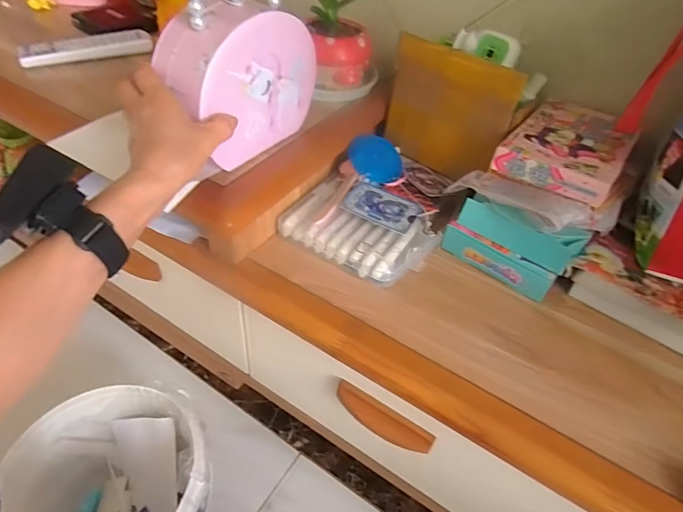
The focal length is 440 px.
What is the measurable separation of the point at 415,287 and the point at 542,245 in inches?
5.82

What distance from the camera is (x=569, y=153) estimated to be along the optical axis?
496 millimetres

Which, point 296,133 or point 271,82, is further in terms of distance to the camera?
point 296,133

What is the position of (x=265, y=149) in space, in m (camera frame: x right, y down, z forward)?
(-0.090, -0.126, 0.517)

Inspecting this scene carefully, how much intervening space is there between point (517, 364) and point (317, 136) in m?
0.358

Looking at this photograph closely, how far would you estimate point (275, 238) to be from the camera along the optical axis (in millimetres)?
544

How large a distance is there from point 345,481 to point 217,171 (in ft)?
1.610

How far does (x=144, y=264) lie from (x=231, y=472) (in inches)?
13.09

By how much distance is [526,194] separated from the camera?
51.6 centimetres

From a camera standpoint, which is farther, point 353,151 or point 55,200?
point 353,151

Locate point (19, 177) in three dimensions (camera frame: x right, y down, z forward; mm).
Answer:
(-214, -52, 289)

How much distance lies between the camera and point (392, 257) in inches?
20.07

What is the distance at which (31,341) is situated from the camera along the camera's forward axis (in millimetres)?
279

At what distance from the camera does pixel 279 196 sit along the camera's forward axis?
0.496 metres

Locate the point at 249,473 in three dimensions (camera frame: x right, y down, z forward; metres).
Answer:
(-0.139, 0.328, 0.656)

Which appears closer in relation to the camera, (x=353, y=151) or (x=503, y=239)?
(x=503, y=239)

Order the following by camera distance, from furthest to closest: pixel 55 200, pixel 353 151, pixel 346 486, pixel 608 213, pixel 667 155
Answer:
pixel 346 486 → pixel 353 151 → pixel 608 213 → pixel 667 155 → pixel 55 200

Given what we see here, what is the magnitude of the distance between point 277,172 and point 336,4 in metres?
0.279

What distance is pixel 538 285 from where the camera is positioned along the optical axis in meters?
0.501

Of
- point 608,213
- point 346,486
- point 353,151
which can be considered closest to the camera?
point 608,213

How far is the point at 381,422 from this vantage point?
0.489 m

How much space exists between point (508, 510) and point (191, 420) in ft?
1.236

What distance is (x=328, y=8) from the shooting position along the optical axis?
0.603m
